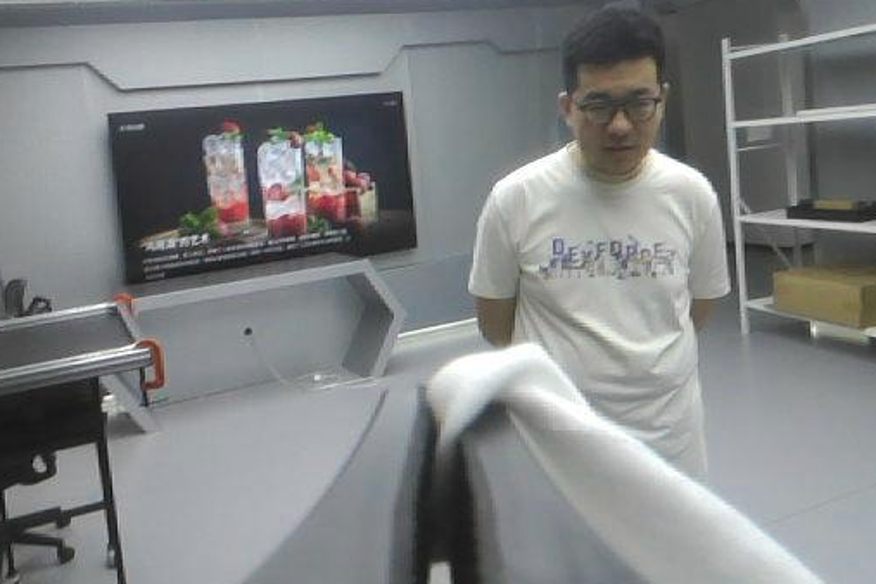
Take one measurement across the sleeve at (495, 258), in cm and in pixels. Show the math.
True span ≈ 16.3 cm
Edges: (491, 298), (501, 212)
Apparent span = √((501 - 491)² + (298 - 212)²) = 87 px
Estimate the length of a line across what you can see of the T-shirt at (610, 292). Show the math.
True span ≈ 39.6 cm
Edges: (472, 267), (689, 307)
Apparent span = √((689 - 472)² + (307 - 267)²) = 221 px
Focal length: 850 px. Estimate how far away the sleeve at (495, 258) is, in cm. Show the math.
Depth = focal length · true span / apparent span = 850 · 16.3 / 87 = 159.3 cm
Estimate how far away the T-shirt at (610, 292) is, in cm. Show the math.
Depth = focal length · true span / apparent span = 850 · 39.6 / 221 = 152.3 cm
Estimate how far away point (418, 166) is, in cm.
536.3
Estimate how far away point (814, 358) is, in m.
4.610
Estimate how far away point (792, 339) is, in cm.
495.2
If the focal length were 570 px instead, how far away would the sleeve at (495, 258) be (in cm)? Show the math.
Depth = focal length · true span / apparent span = 570 · 16.3 / 87 = 106.8 cm
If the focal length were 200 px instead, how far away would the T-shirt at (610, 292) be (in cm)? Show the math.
Depth = focal length · true span / apparent span = 200 · 39.6 / 221 = 35.8 cm
